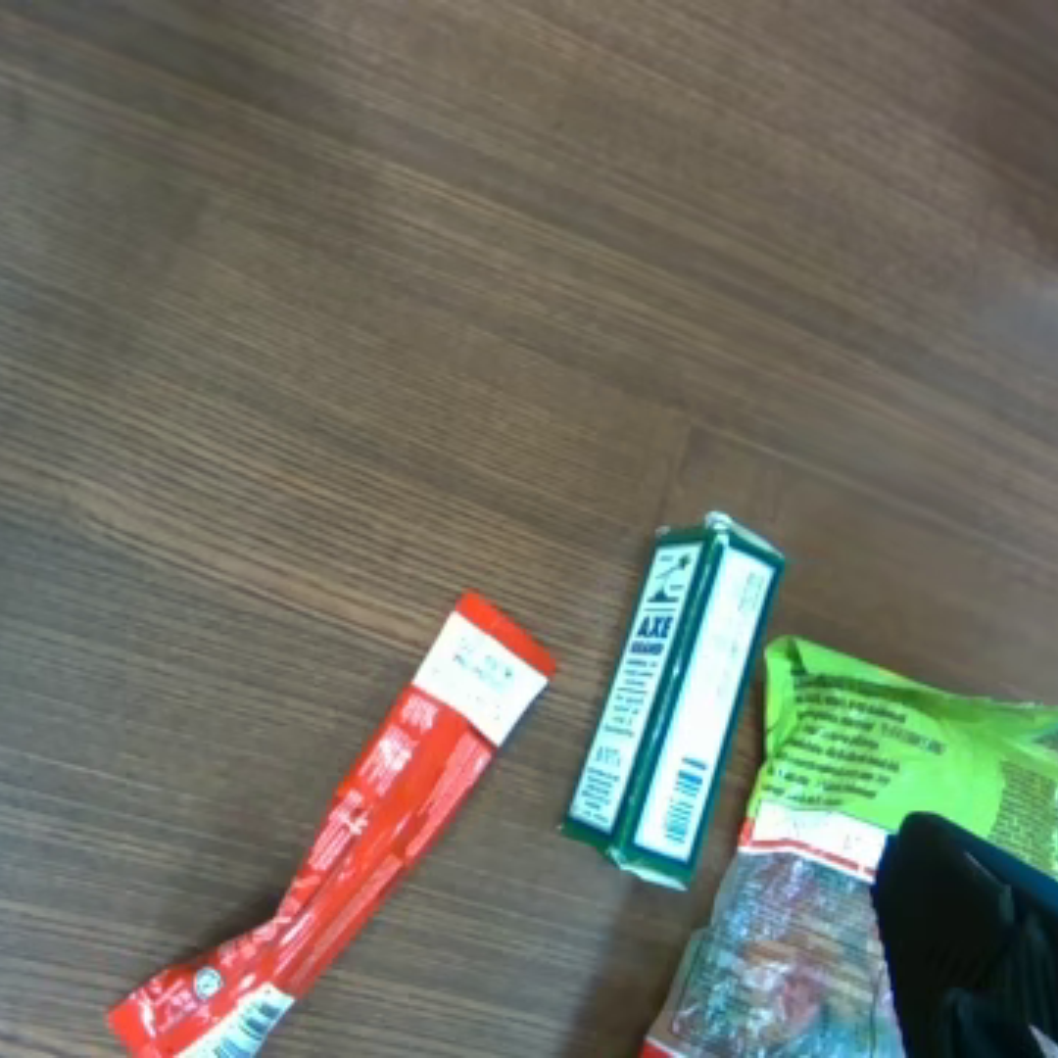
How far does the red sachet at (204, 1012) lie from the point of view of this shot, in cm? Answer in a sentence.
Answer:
The red sachet at (204, 1012) sits 23.8 cm from the camera.
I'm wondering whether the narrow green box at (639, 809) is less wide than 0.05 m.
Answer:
yes
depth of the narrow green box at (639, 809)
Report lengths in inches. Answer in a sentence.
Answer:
Along the camera's viewing axis, the narrow green box at (639, 809) is 10.0 in out.
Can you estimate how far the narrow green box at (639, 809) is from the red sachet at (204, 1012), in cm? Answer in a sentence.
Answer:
Measured in 3D, the distance from the red sachet at (204, 1012) to the narrow green box at (639, 809) is 12.3 cm.
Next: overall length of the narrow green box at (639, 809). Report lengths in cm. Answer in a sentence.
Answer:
In real life, the narrow green box at (639, 809) is about 9.7 cm long.
